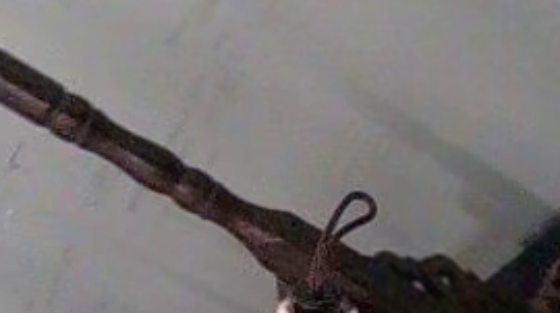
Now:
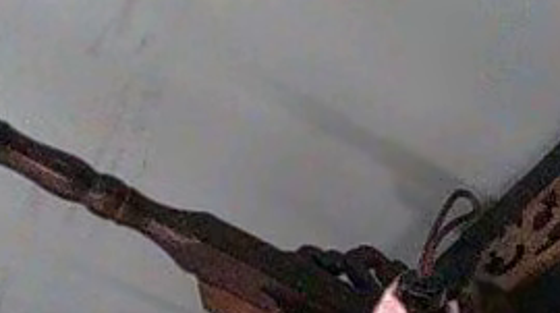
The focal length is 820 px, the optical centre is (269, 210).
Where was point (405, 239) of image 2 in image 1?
[468, 248]
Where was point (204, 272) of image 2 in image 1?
[282, 270]
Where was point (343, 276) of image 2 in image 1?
[417, 284]
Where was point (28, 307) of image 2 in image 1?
[83, 291]
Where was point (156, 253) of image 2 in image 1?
[216, 246]
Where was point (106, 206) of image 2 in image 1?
[194, 200]
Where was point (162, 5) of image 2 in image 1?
[247, 0]
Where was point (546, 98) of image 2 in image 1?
out of view
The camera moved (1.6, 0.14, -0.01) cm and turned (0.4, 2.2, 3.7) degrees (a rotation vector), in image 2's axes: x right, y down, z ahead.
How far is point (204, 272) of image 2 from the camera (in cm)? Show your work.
Same point in image 1: (282, 270)
Lens distortion: small
With the camera's turn undone = (282, 270) rotated by (-0.4, -2.2, -3.7) degrees = (255, 276)
Parallax in x = 255 - 204 = 51 px
Pixels from centre = 255 - 269 = -14 px
Depth = (focal length · move right - pixels from centre · move ahead) / parallax = (820 · 1.6 - (-14) · (-0.01)) / 51 = (1312 - 0.14) / 51 = 1311.86 / 51 = 25.7 cm
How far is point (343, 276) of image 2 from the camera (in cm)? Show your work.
Same point in image 1: (417, 284)
Lens distortion: small
With the camera's turn undone = (417, 284) rotated by (-0.4, -2.2, -3.7) degrees = (389, 281)
Parallax in x = 389 - 343 = 46 px
Pixels from centre = 389 - 269 = 120 px
Depth = (focal length · move right - pixels from centre · move ahead) / parallax = (820 · 1.6 - 120 · (-0.01)) / 46 = (1312 - (-1.2)) / 46 = 1313.2 / 46 = 28.5 cm
